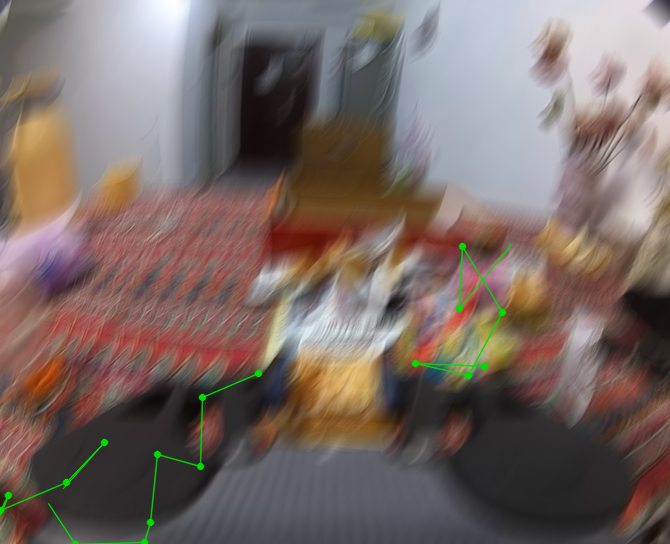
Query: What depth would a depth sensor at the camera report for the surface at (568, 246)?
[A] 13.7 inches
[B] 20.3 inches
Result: [B] 20.3 inches
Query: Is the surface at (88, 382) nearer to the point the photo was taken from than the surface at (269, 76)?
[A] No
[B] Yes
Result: [B] Yes
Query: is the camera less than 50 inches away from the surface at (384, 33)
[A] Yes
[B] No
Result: [B] No
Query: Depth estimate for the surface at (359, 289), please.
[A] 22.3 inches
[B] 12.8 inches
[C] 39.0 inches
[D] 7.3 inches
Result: [B] 12.8 inches
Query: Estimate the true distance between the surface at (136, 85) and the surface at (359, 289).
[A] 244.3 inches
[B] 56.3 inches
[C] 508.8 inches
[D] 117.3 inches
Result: [D] 117.3 inches
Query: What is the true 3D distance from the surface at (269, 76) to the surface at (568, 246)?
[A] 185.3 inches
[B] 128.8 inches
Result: [A] 185.3 inches
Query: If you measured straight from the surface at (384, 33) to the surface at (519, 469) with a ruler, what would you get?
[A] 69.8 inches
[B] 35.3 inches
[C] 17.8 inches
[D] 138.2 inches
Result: [D] 138.2 inches
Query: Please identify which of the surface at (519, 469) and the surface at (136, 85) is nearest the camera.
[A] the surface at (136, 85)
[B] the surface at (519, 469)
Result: [B] the surface at (519, 469)
